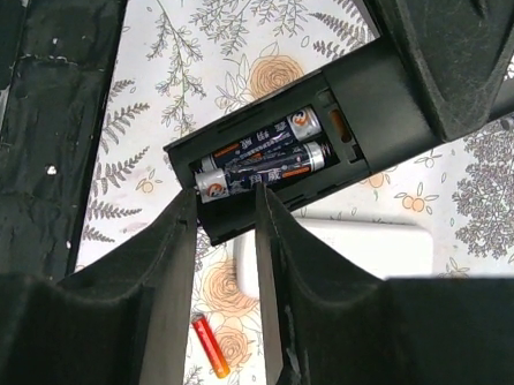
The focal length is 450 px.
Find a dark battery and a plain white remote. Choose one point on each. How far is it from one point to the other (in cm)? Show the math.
Dark battery: at (301, 126), depth ≈ 14.7 cm
Plain white remote: at (385, 249), depth ≈ 30.5 cm
Gap across the image ≈ 11.3 cm
Depth gap = 30.5 - 14.7 = 15.8 cm
Distance = √(gap across the image² + depth gap²) = √(11.3² + 15.8²) = 19.4 cm
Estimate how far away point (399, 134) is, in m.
0.139
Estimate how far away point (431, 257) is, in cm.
30.8
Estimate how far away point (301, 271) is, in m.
0.080
